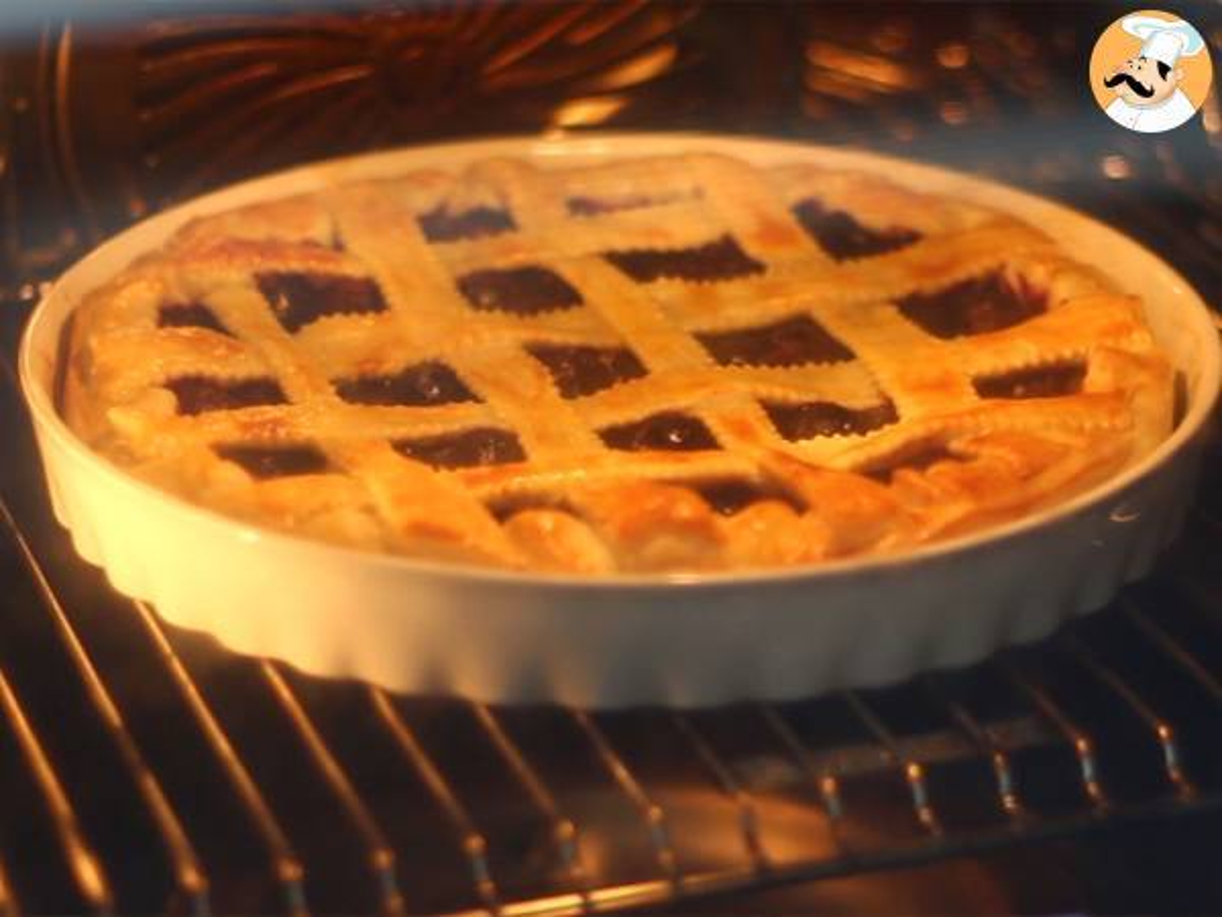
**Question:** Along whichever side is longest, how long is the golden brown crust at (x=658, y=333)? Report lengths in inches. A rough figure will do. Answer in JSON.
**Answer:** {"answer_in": 10}

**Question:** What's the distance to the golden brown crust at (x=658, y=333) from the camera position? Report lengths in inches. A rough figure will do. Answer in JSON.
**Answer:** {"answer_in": 29}

